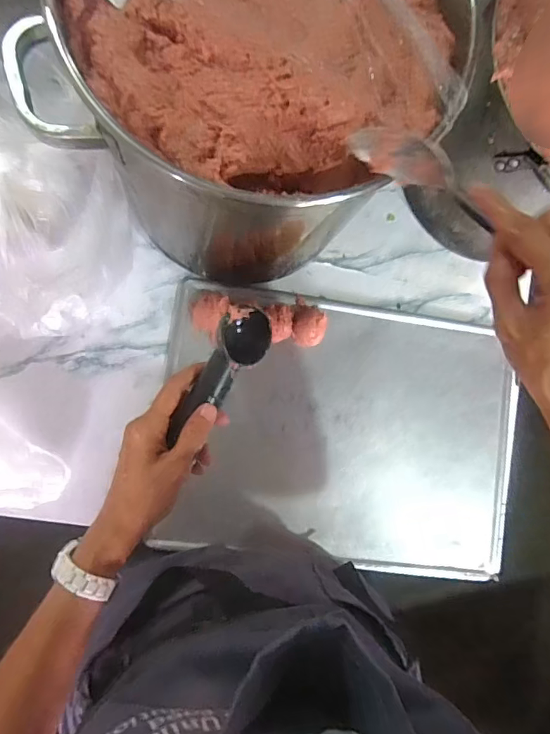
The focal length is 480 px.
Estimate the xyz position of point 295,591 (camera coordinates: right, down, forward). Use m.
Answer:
(0.018, 0.193, 0.413)

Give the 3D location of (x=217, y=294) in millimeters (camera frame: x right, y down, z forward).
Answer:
(-71, -89, 592)

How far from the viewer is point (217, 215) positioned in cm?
49.5

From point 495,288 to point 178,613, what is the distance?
0.34 meters

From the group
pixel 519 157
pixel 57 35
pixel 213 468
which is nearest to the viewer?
pixel 57 35

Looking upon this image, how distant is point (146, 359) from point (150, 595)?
0.29 metres

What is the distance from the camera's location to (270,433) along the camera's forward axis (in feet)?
1.99

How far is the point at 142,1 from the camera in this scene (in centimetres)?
31.6

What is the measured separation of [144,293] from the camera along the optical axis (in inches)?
23.64

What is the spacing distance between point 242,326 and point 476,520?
450mm

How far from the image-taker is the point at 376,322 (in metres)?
0.63

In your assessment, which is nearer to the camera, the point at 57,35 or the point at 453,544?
the point at 57,35

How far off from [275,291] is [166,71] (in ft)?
1.06

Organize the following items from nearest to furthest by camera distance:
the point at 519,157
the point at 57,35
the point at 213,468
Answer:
1. the point at 57,35
2. the point at 519,157
3. the point at 213,468

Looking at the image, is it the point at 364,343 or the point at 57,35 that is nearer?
the point at 57,35

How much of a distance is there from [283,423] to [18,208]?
0.38 metres

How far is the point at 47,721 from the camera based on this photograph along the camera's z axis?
0.31 meters

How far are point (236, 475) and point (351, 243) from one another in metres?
0.34

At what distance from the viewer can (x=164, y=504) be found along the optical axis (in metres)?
0.36

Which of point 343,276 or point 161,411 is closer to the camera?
point 161,411

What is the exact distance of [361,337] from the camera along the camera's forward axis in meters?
0.63

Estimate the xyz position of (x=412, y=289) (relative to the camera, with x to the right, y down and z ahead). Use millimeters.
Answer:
(186, -104, 650)

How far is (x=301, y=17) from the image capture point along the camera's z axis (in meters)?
0.32
